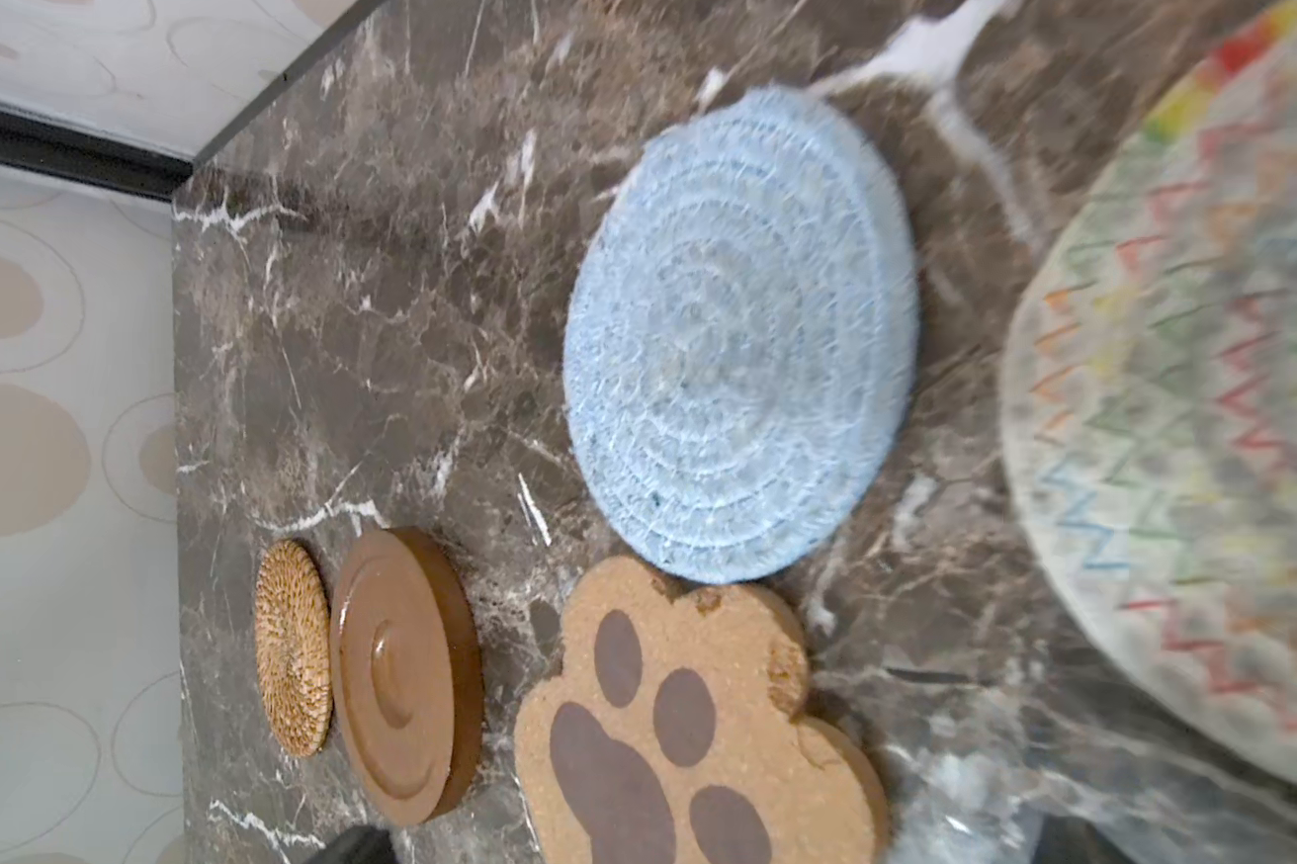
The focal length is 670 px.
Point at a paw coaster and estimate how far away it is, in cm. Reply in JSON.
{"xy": [708, 807], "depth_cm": 16.2}
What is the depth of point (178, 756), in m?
0.577
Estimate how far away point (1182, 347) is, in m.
0.102
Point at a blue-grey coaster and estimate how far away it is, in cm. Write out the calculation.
Position in the image: (740, 324)
Edges: (637, 552), (851, 124)
Size in the image = sqrt((851 - 637)^2 + (552 - 124)^2) = 479 px
Actual size: about 10.6 cm
Depth = focal length * actual size / size in the image = 670 * 10.6 / 479 = 14.8 cm
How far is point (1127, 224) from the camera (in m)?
0.105
